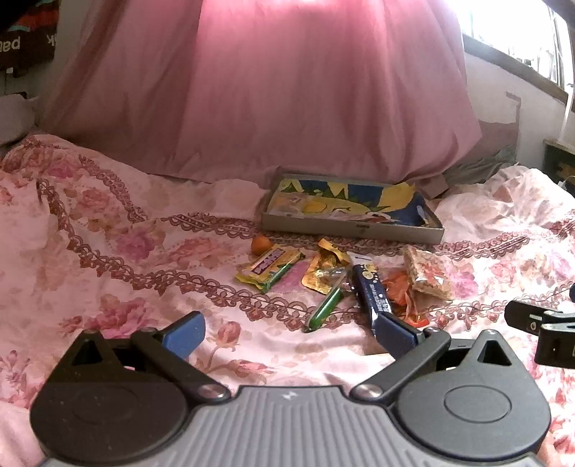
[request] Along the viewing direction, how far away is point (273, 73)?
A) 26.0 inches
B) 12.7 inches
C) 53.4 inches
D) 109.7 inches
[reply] A) 26.0 inches
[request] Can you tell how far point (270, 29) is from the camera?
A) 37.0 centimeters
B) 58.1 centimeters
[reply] B) 58.1 centimeters
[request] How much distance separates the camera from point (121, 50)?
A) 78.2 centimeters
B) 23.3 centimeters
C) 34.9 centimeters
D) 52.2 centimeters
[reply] D) 52.2 centimeters
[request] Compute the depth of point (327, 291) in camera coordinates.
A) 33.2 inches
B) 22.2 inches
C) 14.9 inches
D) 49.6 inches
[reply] C) 14.9 inches
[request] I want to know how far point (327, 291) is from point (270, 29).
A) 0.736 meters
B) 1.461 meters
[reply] A) 0.736 meters
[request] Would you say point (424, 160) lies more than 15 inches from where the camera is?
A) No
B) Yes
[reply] B) Yes
